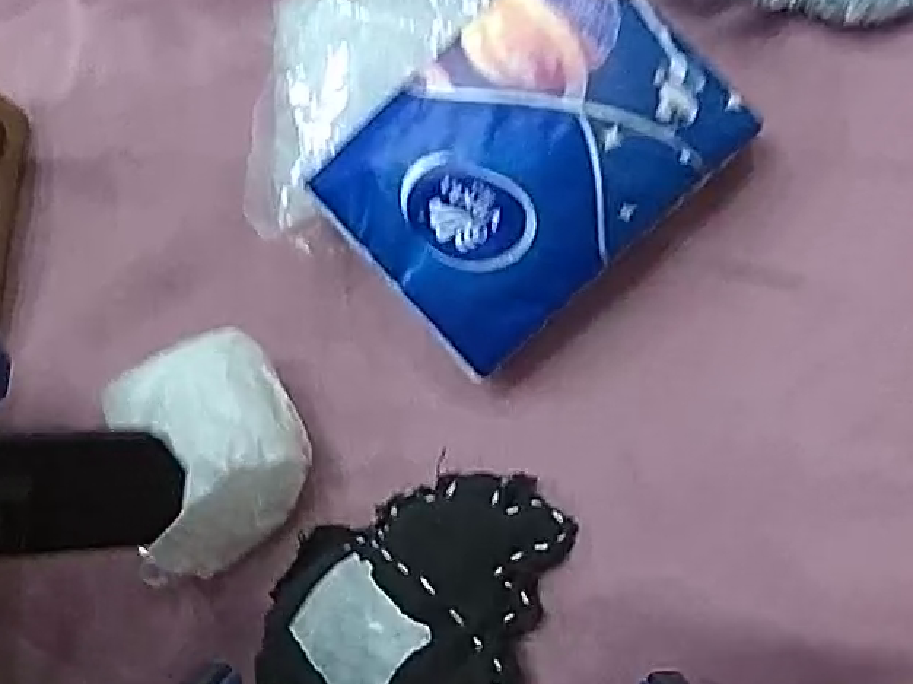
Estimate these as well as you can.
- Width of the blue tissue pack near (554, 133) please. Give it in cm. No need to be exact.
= 7
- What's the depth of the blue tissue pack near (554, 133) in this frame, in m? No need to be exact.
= 0.19
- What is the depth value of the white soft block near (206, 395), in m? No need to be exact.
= 0.22
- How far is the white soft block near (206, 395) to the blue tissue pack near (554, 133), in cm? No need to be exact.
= 9
